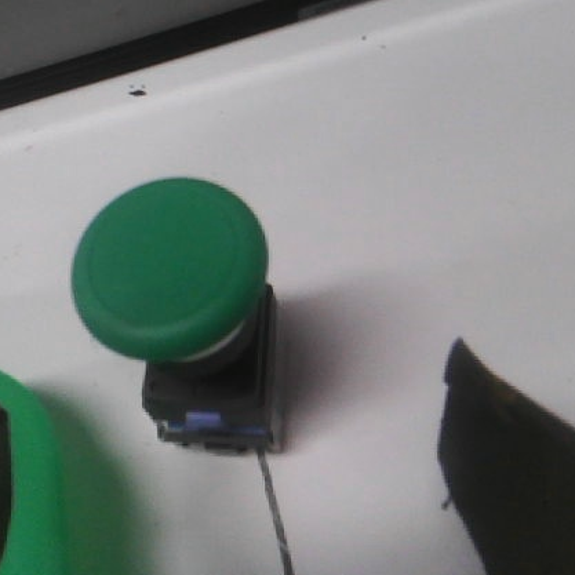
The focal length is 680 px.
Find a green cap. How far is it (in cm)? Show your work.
Position in the image: (171, 261)
Endpoints: (88, 329), (248, 209)
Apparent size = sqrt((248 - 88)^2 + (329 - 209)^2) = 200 px
Physical size: about 3.7 cm
Depth = focal length * physical size / apparent size = 680 * 3.7 / 200 = 12.6 cm
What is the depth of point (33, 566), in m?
0.14
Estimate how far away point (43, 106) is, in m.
0.27
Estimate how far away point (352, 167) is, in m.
0.22
